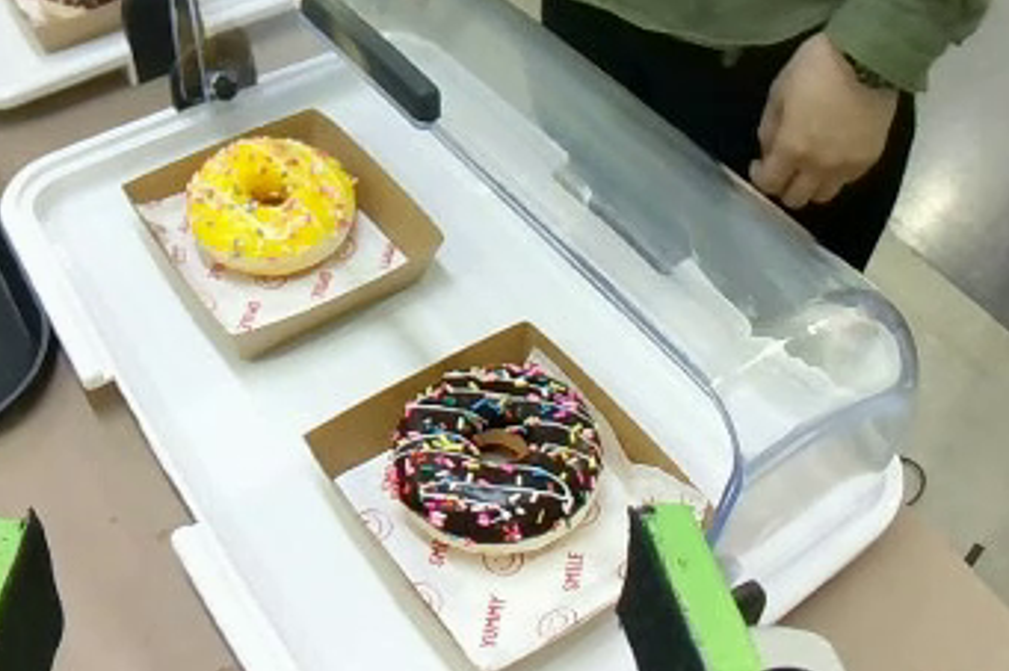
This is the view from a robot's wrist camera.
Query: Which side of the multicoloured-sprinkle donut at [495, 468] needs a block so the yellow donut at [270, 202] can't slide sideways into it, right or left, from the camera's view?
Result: Left.
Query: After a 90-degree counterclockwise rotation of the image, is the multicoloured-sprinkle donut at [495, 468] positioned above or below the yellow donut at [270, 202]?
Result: Above.
